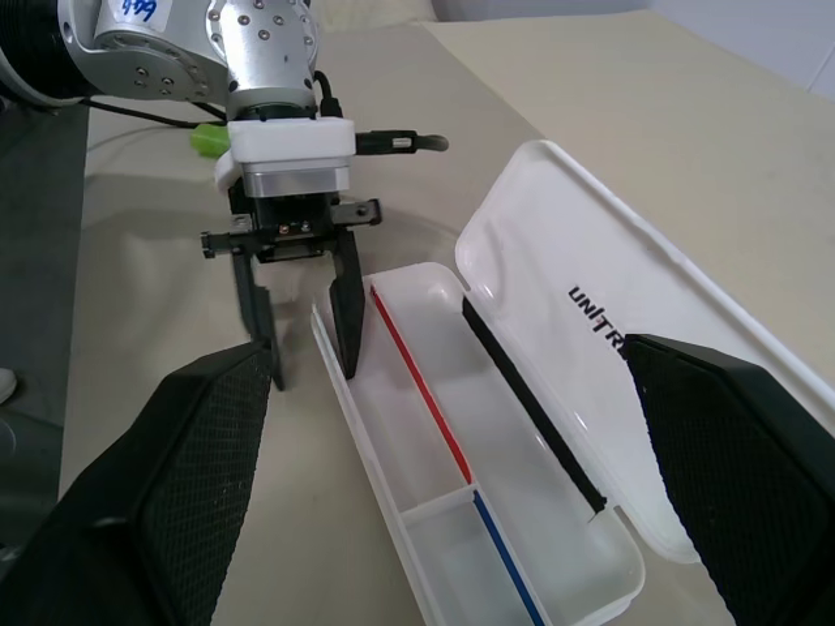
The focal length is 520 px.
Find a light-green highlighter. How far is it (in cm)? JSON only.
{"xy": [210, 134], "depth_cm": 40.7}
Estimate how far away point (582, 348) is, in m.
0.24
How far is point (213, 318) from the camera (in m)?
0.30
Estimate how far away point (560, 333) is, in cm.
25.1
